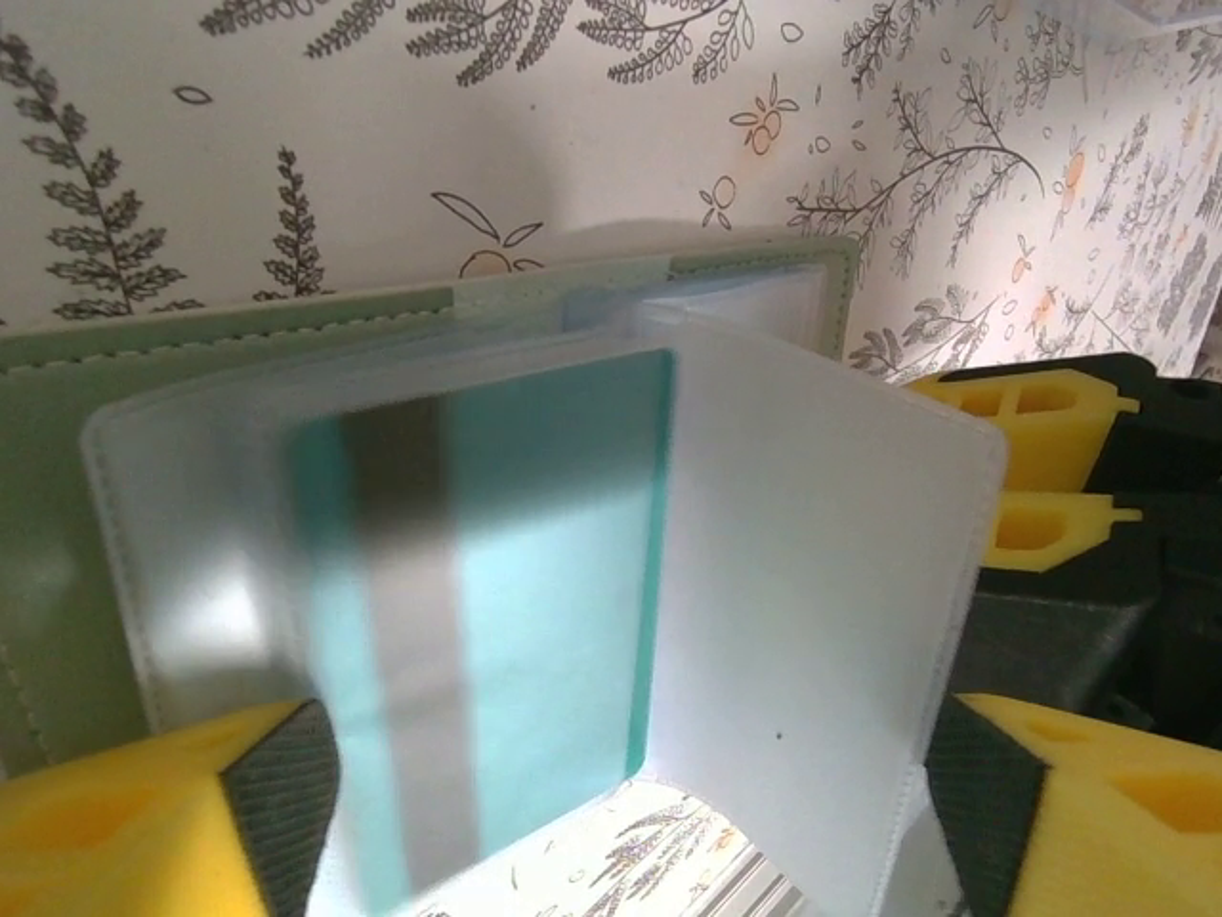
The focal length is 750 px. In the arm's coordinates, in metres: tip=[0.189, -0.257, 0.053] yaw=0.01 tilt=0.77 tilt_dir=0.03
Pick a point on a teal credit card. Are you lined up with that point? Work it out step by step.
Teal credit card: pixel (516, 574)
Where the gripper would land if lowered vertically: (511, 642)
Error right in the image ≈ 0.002 m
Error up in the image ≈ 0.012 m
Image right, in the arm's axes = (cos(yaw), sin(yaw)) = (cos(0.01), sin(0.01)) = (1.000, 0.010)
Image up, in the arm's axes = (-sin(yaw), cos(yaw)) = (-0.010, 1.000)
Move = error right × image right + error up × image up = 0.002 × (1.000, 0.010) + 0.012 × (-0.010, 1.000) = (0.002, 0.012) m
Goal = tip + move = (0.189, -0.257) + (0.002, 0.012) = (0.191, -0.245) m
Distance to move = √(0.002² + 0.012²) = 0.012 m
Lined up (within 0.02 m)? 0.012 < 0.02, so yes
